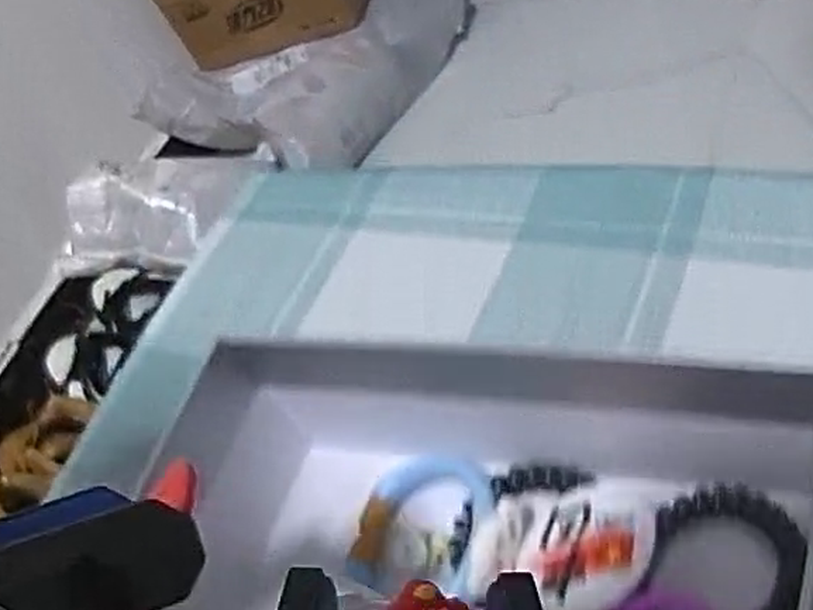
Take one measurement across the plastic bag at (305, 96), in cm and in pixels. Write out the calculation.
Real span ≈ 41.6 cm
Opposite edges: (203, 144), (467, 22)
Span in the image = √((467 − 203)² + (144 − 22)²) = 291 px
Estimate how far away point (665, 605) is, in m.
0.203
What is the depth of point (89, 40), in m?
1.110
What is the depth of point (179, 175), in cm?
110.0
